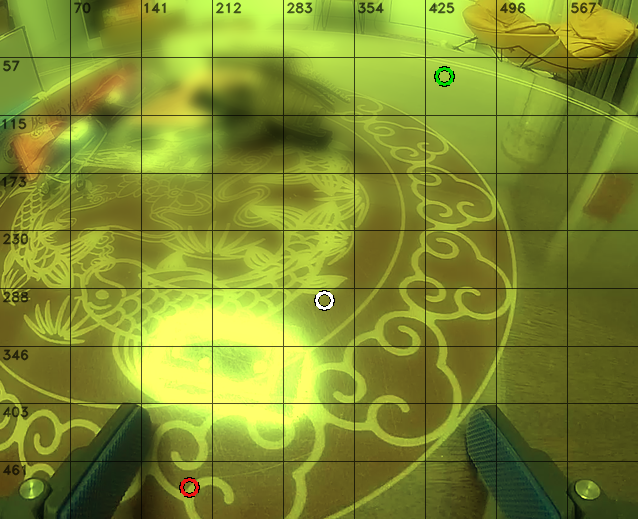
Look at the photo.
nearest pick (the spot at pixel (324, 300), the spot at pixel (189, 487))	spot at pixel (189, 487)
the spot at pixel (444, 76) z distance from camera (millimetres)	331
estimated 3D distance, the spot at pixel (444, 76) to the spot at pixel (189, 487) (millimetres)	386
